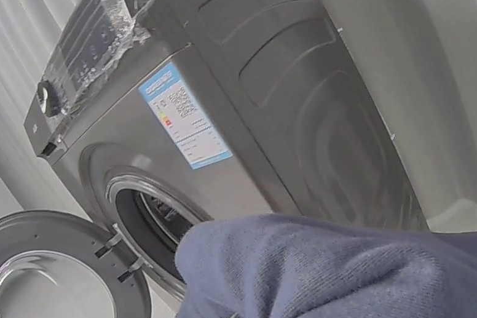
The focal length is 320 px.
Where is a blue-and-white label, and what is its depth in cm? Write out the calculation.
Pixel: (167, 94)
Endpoints: (154, 74), (212, 163)
Apparent size = √((212 − 154)² + (163 − 74)²) = 106 px
True size ≈ 10.9 cm
Distance from the camera = focal length × true size / apparent size = 320 × 10.9 / 106 = 32.9 cm
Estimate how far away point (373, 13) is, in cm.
69.0
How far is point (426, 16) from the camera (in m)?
0.584
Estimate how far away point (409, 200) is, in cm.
63.6
